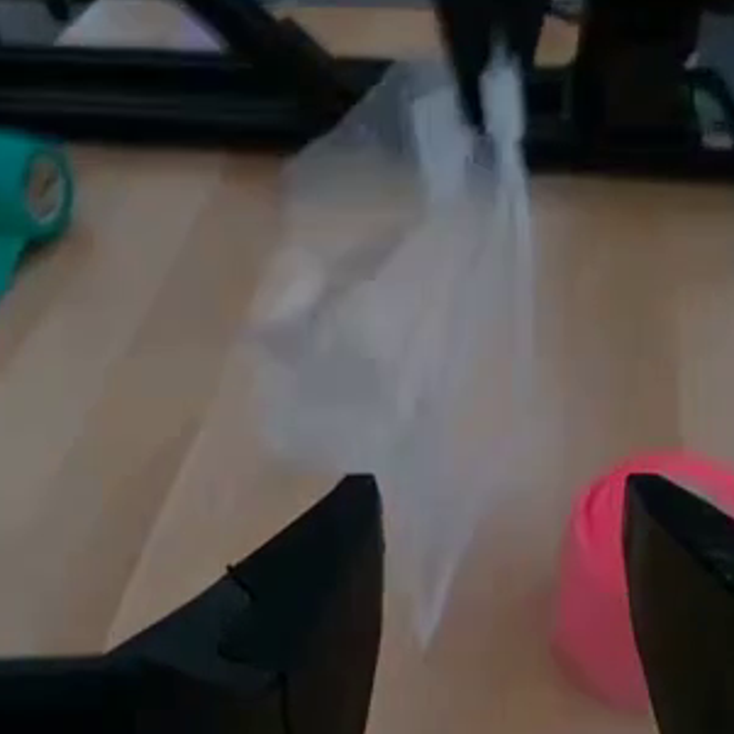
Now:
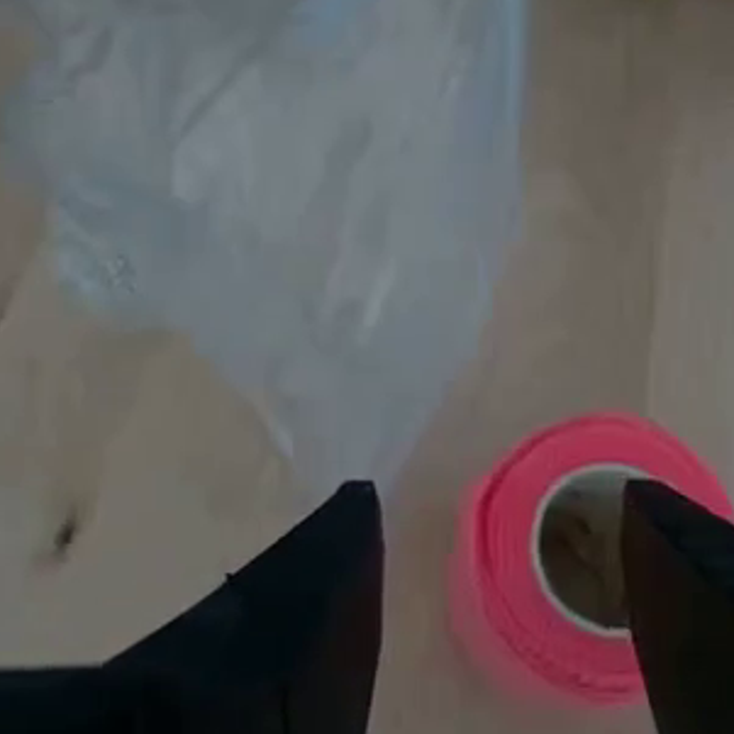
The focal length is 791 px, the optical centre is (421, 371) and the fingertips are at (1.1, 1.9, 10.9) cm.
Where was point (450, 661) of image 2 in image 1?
[555, 677]
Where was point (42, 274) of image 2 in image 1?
[217, 420]
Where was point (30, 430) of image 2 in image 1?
[211, 528]
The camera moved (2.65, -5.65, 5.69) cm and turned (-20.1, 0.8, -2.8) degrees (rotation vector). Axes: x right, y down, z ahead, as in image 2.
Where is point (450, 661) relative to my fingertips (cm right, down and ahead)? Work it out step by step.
Match in image 1: (555, 677)
Lens distortion: small
With the camera's turn undone = (555, 677) rotated by (20.1, -0.8, 2.8) degrees = (527, 391)
Disparity in y = 391 - 661 = -270 px
Pixels from centre = 391 - 371 = 20 px
Depth = (focal length × move down - pixels from centre × move ahead) / disparity = (791 × (-5.65) - 20 × 5.69) / (-270) = (-4469.15 - 113.8) / (-270) = -4582.95 / (-270) = 17.0 cm
Right of the camera = (x - centre x) × depth / focal length = (450 - 421) × 17.0 / 791 = 0.6 cm
Down from the camera = (y - centre y) × depth / focal length = (661 - 371) × 17.0 / 791 = 6.2 cm
Offset = (right, down, depth) - fingertips = (0.6, 6.2, 17.0) - (1.1, 1.9, 10.9) = (-0.5, 4.3, 6.1) cm
Between the fingers? no
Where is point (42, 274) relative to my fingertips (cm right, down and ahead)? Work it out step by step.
Match in image 1: (217, 420)
Lens distortion: small
With the camera's turn undone = (217, 420) rotated by (20.1, -0.8, 2.8) degrees = (201, 125)
Disparity in x = 201 - 42 = 159 px
Pixels from centre = 201 - 421 = -220 px
Depth = (focal length × move right - pixels from centre × move ahead) / disparity = (791 × 2.65 - (-220) × 5.69) / 159 = (2096.15 - (-1251.8)) / 159 = 3347.95 / 159 = 21.1 cm
Right of the camera = (x - centre x) × depth / focal length = (42 - 421) × 21.1 / 791 = -10.1 cm
Down from the camera = (y - centre y) × depth / focal length = (274 - 371) × 21.1 / 791 = -2.6 cm
Offset = (right, down, depth) - fingertips = (-10.1, -2.6, 21.1) - (1.1, 1.9, 10.9) = (-11.2, -4.5, 10.2) cm
Between the fingers? no
